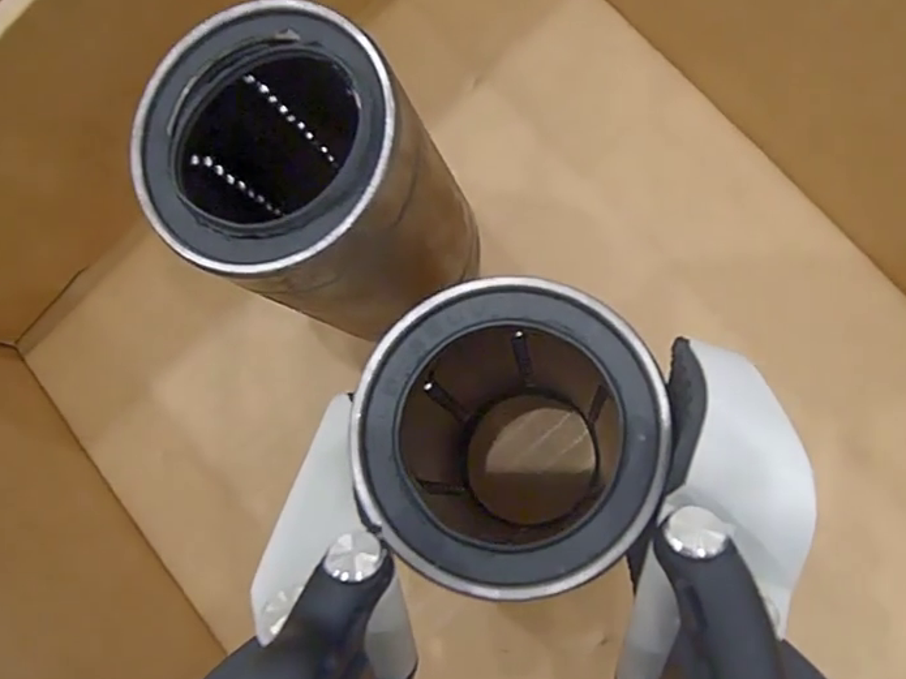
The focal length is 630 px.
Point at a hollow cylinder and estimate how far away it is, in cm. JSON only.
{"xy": [283, 162], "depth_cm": 13.4}
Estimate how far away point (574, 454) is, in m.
0.166
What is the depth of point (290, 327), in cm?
18.0
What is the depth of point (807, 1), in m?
0.128
